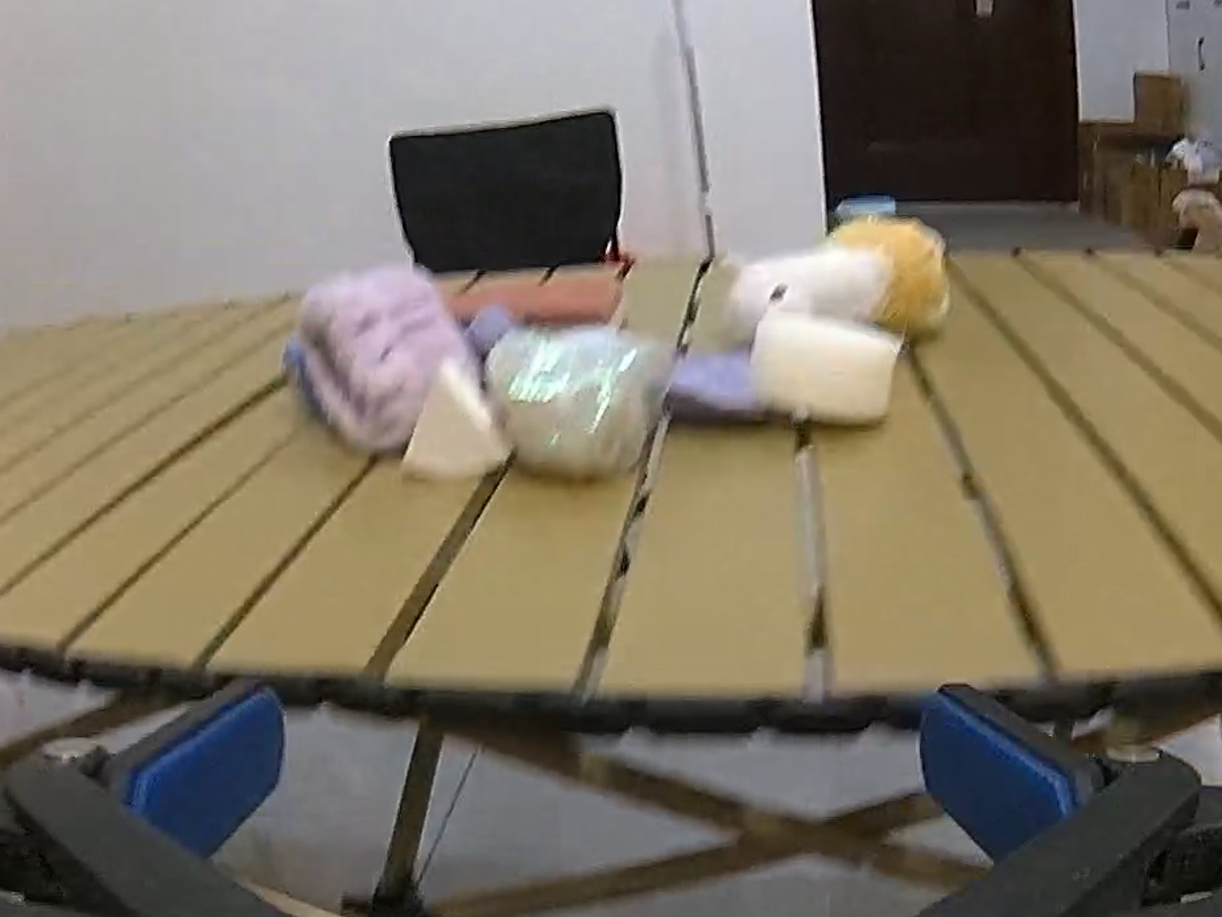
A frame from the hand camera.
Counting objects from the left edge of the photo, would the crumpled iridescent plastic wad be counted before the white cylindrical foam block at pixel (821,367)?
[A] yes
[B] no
A
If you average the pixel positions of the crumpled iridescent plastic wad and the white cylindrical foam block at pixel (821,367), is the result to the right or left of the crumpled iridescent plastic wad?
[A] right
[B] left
A
